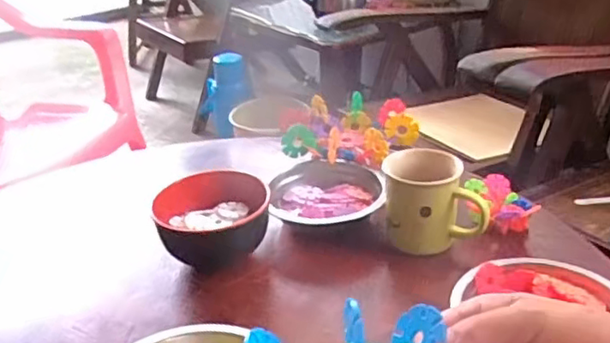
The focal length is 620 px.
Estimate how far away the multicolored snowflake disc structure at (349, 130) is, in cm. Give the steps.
Opposite edges: (280, 119), (419, 136)
True span: about 18.0 cm
Span in the image = sqrt((419 - 280)^2 + (136 - 119)^2) = 140 px
Distance from the camera = focal length * true span / span in the image = 620 * 18.0 / 140 = 79.7 cm
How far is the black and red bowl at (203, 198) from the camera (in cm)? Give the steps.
Opposite edges: (151, 216), (268, 216)
True span: about 12.6 cm
Span in the image = 268 - 151 = 117 px
Distance from the camera = focal length * true span / span in the image = 620 * 12.6 / 117 = 66.8 cm
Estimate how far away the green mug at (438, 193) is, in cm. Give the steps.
Opposite edges: (385, 203), (488, 203)
True span: about 10.9 cm
Span in the image = 488 - 385 = 103 px
Distance from the camera = focal length * true span / span in the image = 620 * 10.9 / 103 = 65.6 cm
